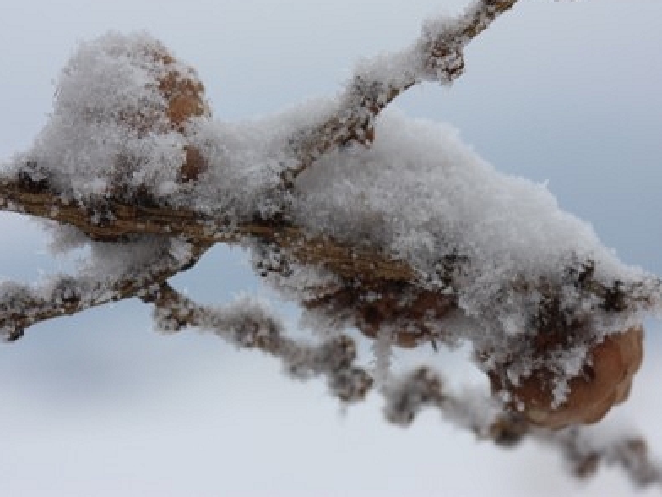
How far does the small knot on branch at (443, 51) lie from the point of view of this shot? Tell me briefly.
Answer:
It's about 16.8 cm away.
How far does the camera sit from the brown seed pod at (585, 386)? Tell me briefly.
Answer:
I'd estimate 18.6 cm.
Quick check: how far is the brown seed pod at (585, 386) from the small knot on branch at (443, 51)? Tell me briefly.
Answer:
About 5.2 cm.
